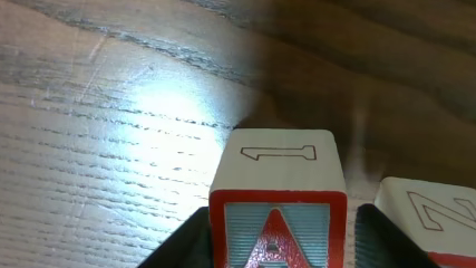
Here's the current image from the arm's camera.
Which horizontal and vertical shift centers the end effector on the block located at (279, 195) (centimeters)? 0.0cm left; 2.1cm up
